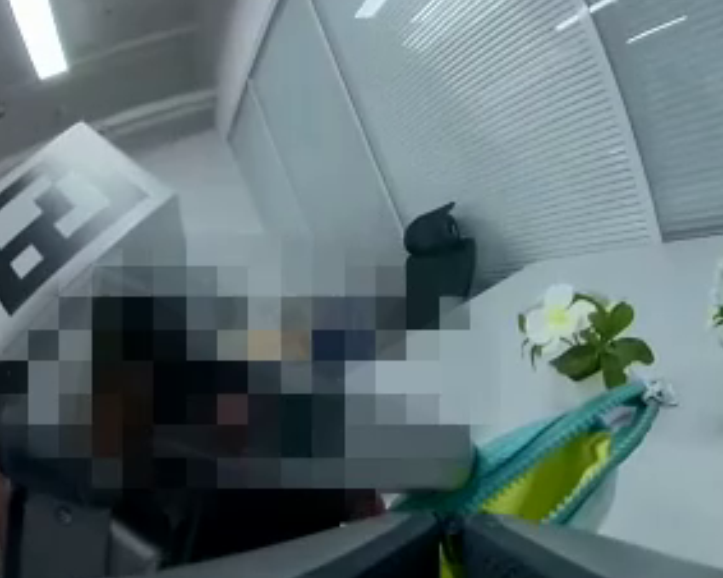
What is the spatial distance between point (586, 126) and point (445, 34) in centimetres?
57.3

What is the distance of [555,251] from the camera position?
1.072 metres

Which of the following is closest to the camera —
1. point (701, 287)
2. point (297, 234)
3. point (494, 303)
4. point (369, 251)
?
point (701, 287)

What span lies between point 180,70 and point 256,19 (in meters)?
1.500

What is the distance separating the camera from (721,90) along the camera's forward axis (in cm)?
53.6

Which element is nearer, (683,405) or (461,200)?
(683,405)

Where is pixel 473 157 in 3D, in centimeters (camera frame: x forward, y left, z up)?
(122.2, -36.0, 44.6)

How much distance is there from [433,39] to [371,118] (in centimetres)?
50.8

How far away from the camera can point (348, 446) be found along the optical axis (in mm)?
106

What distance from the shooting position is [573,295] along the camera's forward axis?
301mm

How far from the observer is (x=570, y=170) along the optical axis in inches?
36.45

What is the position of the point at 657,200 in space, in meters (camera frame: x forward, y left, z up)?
(0.746, -0.695, 0.231)

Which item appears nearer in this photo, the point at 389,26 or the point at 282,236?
the point at 389,26

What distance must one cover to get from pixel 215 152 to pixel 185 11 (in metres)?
1.256

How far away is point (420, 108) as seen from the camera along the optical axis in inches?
53.31

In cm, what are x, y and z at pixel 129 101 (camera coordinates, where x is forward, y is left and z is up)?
(311.1, 205.5, 161.5)

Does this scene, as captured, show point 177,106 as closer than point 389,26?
No

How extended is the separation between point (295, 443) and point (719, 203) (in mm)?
976

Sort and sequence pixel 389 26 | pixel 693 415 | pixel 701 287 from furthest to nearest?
pixel 389 26
pixel 701 287
pixel 693 415

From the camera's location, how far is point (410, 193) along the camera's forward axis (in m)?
1.601

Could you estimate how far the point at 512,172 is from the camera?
110.6cm

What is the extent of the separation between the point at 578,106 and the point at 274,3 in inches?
73.07

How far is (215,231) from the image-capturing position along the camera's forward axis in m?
3.578
